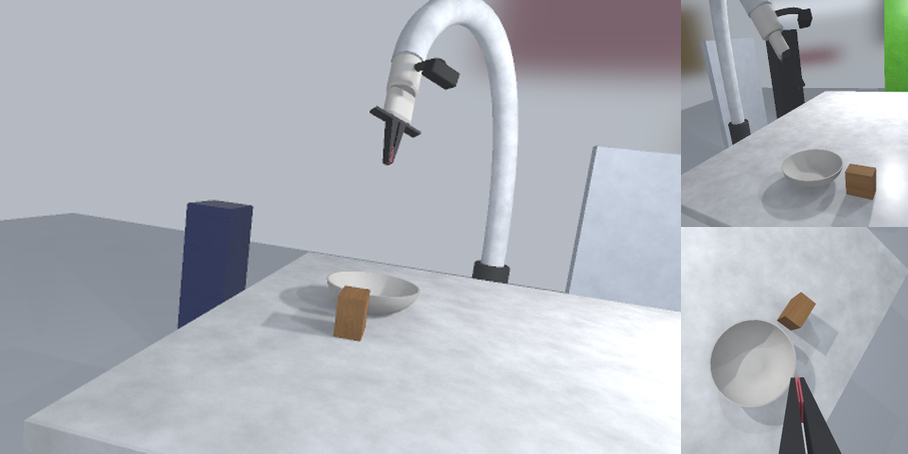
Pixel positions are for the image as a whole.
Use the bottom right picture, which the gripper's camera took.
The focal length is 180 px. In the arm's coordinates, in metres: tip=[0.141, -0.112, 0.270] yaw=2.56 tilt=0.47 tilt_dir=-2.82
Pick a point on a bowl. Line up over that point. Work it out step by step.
Bowl: pixel (752, 362)
Spot straight below the gripper: (752, 361)
Offset right in the image: about -0.001 m
Offset up in the image: about -0.002 m
Image right, in the arm's axes = (cos(yaw), sin(yaw)) = (cos(2.56), sin(2.56)) = (-0.836, 0.549)
Image up, in the arm's axes = (-sin(yaw), cos(yaw)) = (-0.549, -0.836)
Move = offset right * image right + offset up * image up = -0.001 * (-0.836, 0.549) + (-0.002) * (-0.549, -0.836) = (0.002, 0.001) m
New position = tip + move = (0.141, -0.112) + (0.002, 0.001) = (0.143, -0.111) m
Length of the move = sqrt(0.002^2 + 0.001^2) = 0.002 m
Lined up before the move (within 0.02 m)? 0.002 < 0.02, so yes
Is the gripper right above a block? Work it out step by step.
Block: pixel (796, 312)
Spot straight below the gripper: (752, 361)
Offset right in the image: about 0.075 m
Offset up in the image: about 0.092 m
Image right, in the arm's axes = (cos(yaw), sin(yaw)) = (cos(2.56), sin(2.56)) = (-0.836, 0.549)
Image up, in the arm's axes = (-sin(yaw), cos(yaw)) = (-0.549, -0.836)
Move = offset right * image right + offset up * image up = 0.075 * (-0.836, 0.549) + 0.092 * (-0.549, -0.836) = (-0.113, -0.036) m
New position = tip + move = (0.141, -0.112) + (-0.113, -0.036) = (0.028, -0.148) m
Length of the move = sqrt((-0.113)^2 + (-0.036)^2) = 0.119 m
Lined up (within 0.02 m)? 0.119 >= 0.02, so no
